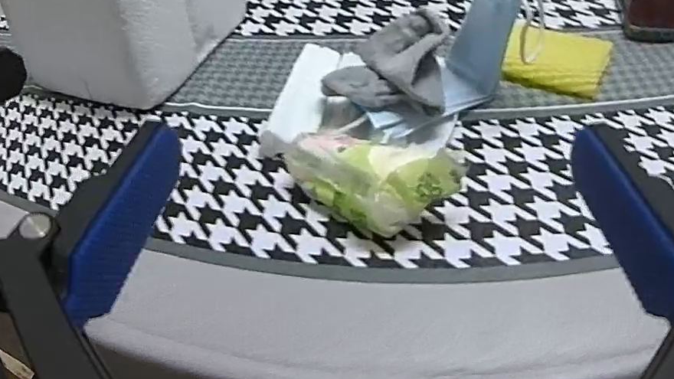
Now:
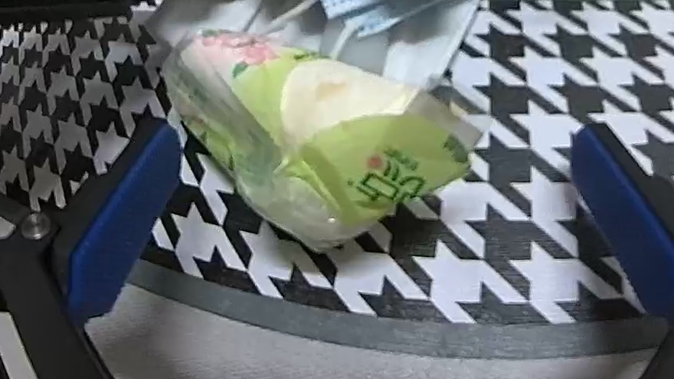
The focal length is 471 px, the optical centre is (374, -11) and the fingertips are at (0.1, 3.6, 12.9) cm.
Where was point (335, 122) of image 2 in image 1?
[402, 164]
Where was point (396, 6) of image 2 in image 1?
[411, 123]
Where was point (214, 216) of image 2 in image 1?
[318, 233]
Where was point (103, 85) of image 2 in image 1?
[216, 168]
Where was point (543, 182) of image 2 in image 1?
[496, 205]
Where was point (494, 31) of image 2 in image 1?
[465, 137]
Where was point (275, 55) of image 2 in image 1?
[357, 143]
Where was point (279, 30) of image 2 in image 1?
[346, 133]
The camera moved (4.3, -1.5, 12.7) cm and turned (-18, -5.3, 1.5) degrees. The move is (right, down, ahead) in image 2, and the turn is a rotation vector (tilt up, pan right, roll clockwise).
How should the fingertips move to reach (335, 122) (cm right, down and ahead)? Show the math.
Same point in image 1: (402, 164)
Lens distortion: too large to triangulate
Depth ~ 9.7 cm
Right of the camera = (x - centre x) * depth / focal length = (335 - 374) * 9.7 / 471 = -0.8 cm
Down from the camera = (y - centre y) * depth / focal length = (122 - (-11)) * 9.7 / 471 = 2.7 cm
From the fingertips = (right, down, depth) - fingertips = (-0.8, 2.7, 9.7) - (0.1, 3.6, 12.9) = (-0.9, -0.9, -3.2) cm
Is that point where the fingertips would close? maybe
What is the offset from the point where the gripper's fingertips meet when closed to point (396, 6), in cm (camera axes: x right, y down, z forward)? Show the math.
Same point in image 1: (411, 123)
Lens distortion: small
Without the rotation = (411, 123) rotated by (18, 5.3, -1.5) degrees = (455, -29)
Parallax in x = 455 - 396 = 59 px
Pixels from centre = 455 - 374 = 81 px
Depth = (focal length * move right - pixels from centre * move ahead) / parallax = (471 * 4.3 - 81 * 12.7) / 59 = (2025.3 - 1028.7) / 59 = 996.6 / 59 = 16.9 cm
Right of the camera = (x - centre x) * depth / focal length = (396 - 374) * 16.9 / 471 = 0.8 cm
Down from the camera = (y - centre y) * depth / focal length = (6 - (-11)) * 16.9 / 471 = 0.6 cm
From the fingertips = (right, down, depth) - fingertips = (0.8, 0.6, 16.9) - (0.1, 3.6, 12.9) = (0.7, -3.0, 4.0) cm
Is that point where the fingertips would close? no
